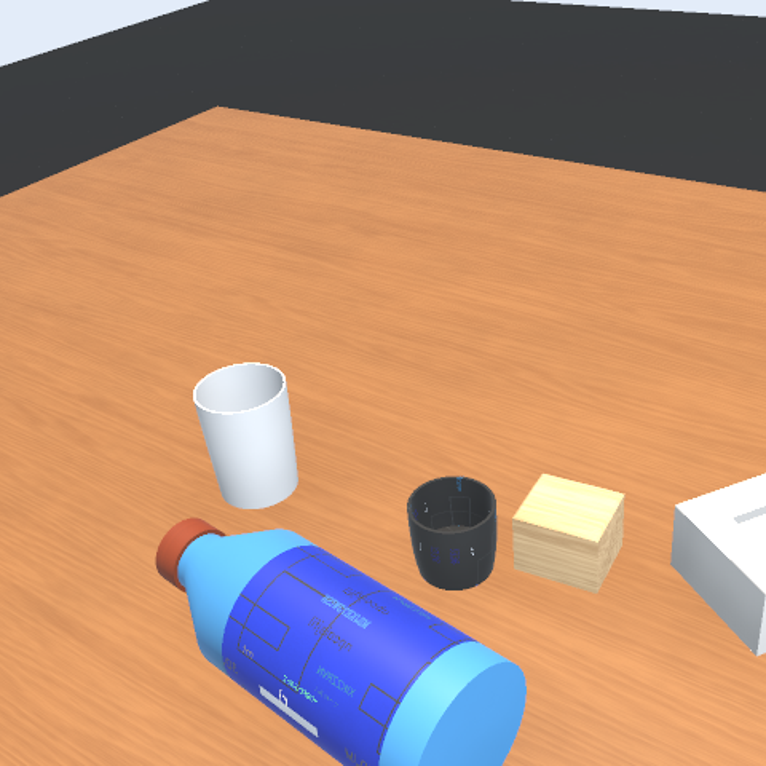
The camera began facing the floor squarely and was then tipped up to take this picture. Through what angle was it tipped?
58 degrees
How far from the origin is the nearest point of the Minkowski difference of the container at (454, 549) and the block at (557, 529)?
0.3 inches
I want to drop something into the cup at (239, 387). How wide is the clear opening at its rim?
1.7 inches
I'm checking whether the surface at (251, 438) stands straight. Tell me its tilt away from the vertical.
2 degrees
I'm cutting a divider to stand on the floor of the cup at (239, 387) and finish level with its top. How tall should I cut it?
2.1 inches
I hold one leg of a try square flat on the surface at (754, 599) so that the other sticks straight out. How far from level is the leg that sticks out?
0 degrees
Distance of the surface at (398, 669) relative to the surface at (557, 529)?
4.8 inches
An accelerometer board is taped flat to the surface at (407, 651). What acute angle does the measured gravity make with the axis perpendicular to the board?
3 degrees
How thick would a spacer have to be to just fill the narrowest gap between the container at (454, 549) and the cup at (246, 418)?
3.2 inches
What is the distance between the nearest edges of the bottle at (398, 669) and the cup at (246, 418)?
2.0 inches
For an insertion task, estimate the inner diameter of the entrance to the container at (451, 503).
1.5 inches
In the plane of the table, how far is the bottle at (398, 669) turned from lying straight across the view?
44 degrees
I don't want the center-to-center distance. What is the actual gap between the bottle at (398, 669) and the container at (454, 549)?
1.5 inches
